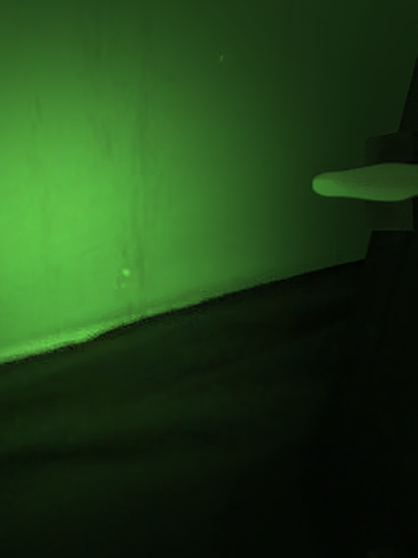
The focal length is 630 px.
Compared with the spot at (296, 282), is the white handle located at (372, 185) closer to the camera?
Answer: yes
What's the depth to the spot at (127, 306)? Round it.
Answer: 101 cm
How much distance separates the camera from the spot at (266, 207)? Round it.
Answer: 98 cm
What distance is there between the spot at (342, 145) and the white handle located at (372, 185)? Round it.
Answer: 85 cm
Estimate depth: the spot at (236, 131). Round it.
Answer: 87 cm
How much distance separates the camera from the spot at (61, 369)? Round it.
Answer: 96 cm
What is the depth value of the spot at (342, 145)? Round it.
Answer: 96 cm
